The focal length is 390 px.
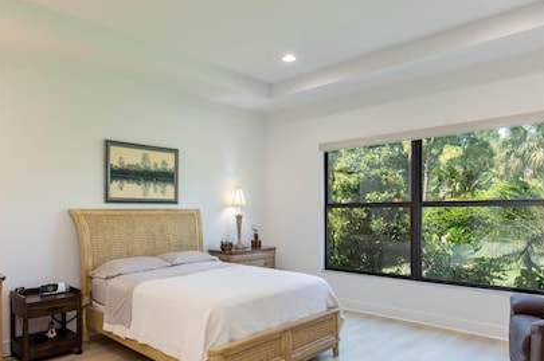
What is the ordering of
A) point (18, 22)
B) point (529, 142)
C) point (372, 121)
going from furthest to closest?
1. point (372, 121)
2. point (529, 142)
3. point (18, 22)

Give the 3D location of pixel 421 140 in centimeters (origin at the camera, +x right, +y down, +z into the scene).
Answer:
(170, -44, 485)

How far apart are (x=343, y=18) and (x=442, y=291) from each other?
3.09 metres

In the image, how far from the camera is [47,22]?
126 inches

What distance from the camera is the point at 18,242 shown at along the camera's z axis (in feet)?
11.1

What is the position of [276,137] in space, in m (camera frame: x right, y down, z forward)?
(0.03, -0.63, 6.10)

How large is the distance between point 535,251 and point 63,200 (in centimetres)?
472

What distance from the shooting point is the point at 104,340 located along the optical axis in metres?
3.71

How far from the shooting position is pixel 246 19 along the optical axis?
3.55m

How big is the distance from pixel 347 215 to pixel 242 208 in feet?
4.84

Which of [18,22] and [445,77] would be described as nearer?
[18,22]

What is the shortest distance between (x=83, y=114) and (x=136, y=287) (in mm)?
1978

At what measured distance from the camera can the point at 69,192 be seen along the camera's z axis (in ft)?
12.5

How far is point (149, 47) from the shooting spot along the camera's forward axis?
3949 mm

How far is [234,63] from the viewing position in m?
4.56

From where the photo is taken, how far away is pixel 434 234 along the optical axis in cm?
473

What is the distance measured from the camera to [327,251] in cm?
559

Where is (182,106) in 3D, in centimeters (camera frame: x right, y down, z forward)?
(-115, -92, 497)

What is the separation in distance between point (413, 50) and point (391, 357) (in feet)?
9.73

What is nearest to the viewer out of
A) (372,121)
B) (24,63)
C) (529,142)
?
(24,63)

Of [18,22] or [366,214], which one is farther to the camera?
[366,214]

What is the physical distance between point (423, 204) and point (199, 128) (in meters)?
2.92

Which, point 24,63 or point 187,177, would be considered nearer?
point 24,63
